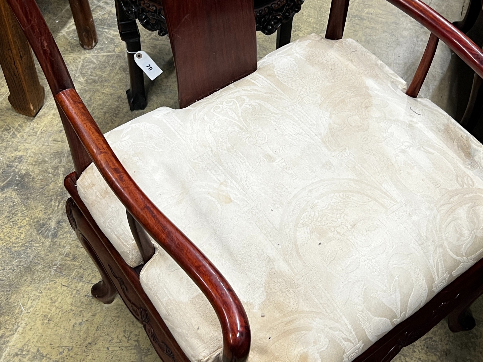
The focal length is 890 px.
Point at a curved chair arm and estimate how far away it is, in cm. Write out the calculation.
Pixel: (164, 234)
Edge pixels: (59, 93), (249, 351)
Size in pixels = √((249 - 59)² + (351 - 93)²) = 320 px
Physical size ≈ 37.7 cm
Distance from the camera = focal length · physical size / size in pixels = 890 · 37.7 / 320 = 104.9 cm
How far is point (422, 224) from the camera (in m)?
1.215
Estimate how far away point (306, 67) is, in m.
1.375
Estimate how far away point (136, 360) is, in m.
1.490
